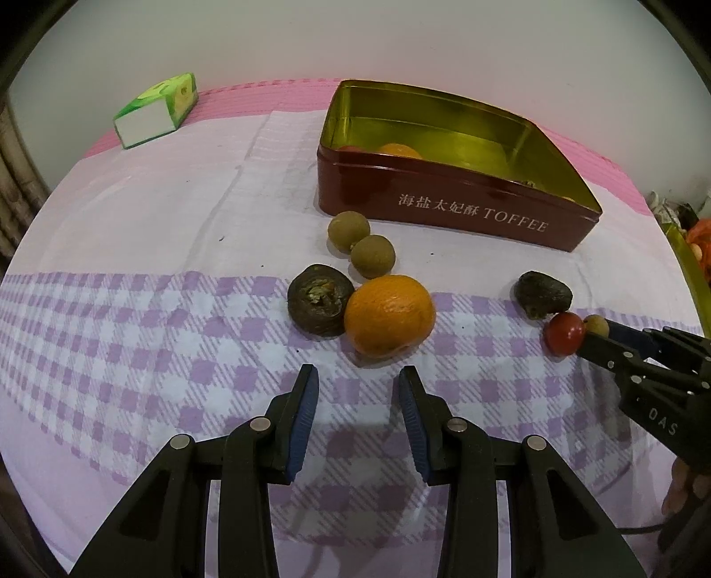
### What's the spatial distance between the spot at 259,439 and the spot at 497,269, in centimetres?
The estimated distance from the spot at 497,269 to the spot at 259,439 is 17.4 cm.

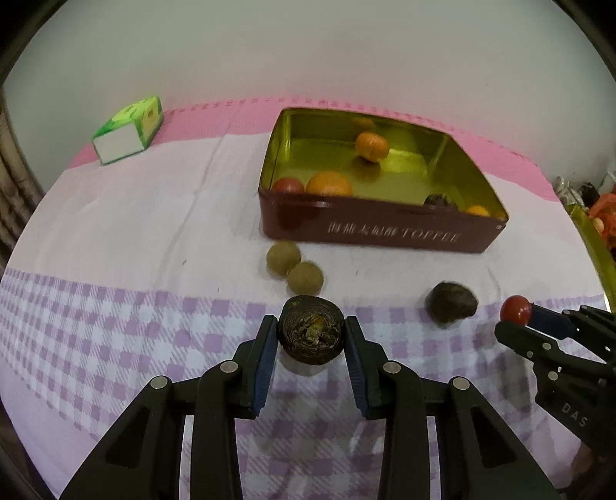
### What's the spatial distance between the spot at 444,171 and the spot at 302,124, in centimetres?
The estimated distance from the spot at 302,124 to the spot at 444,171 is 20.6 cm.

